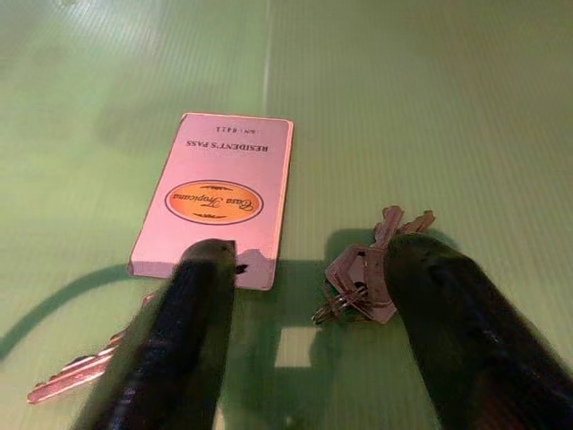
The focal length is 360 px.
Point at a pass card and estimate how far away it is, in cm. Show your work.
Position in the image: (218, 197)
Edge pixels: (156, 190), (284, 206)
Size in pixels = sqrt((284 - 156)^2 + (206 - 190)^2) = 129 px
Real size: about 5.6 cm
Distance = focal length * real size / size in pixels = 360 * 5.6 / 129 = 15.6 cm
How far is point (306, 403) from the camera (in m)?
0.118
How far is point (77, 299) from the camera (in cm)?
13.4
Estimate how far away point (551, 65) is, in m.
0.199
